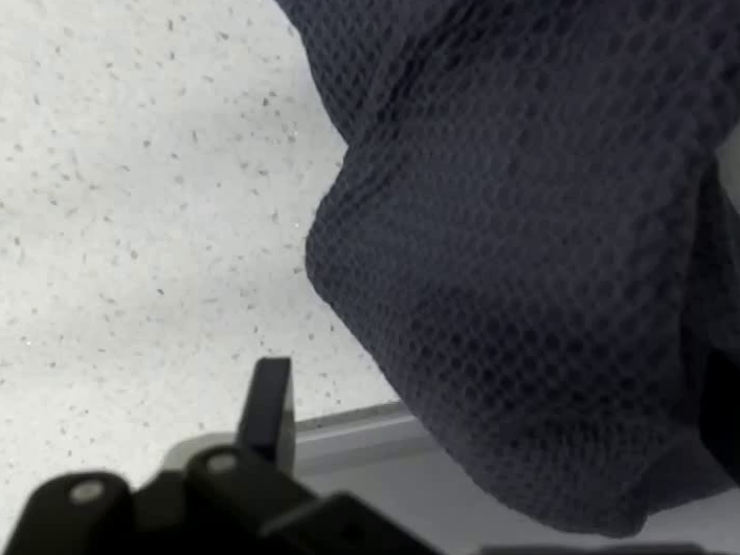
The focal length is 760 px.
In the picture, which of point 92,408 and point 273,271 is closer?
point 273,271

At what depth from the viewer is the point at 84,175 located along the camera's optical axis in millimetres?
259

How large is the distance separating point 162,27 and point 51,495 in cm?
17.3

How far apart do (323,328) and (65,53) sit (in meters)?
0.126

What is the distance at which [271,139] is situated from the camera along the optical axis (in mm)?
253

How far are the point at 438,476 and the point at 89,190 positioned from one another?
172 mm

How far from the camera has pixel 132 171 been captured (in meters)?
0.258

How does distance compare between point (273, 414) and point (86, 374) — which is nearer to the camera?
point (273, 414)

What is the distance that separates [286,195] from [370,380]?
0.263 feet

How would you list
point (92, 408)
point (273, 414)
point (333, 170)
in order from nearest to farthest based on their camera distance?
point (273, 414) → point (333, 170) → point (92, 408)

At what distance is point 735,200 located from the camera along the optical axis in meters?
0.259

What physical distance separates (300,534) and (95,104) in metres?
0.197

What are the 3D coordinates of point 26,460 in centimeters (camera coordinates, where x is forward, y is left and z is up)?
(31.2, 14.2, -7.6)

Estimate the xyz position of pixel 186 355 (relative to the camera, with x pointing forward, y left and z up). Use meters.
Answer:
(0.289, 0.070, -0.030)

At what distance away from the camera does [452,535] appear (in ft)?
1.057

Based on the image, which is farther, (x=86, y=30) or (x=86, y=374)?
(x=86, y=374)

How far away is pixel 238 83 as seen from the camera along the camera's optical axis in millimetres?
245

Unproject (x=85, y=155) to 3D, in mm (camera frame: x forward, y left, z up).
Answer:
(256, 96, 41)

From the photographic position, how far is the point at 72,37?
0.785ft

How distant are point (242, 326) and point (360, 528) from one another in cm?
19.8

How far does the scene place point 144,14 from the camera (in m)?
0.236

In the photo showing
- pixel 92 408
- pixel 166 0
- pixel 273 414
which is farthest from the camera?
pixel 92 408

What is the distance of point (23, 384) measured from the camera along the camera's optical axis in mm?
296
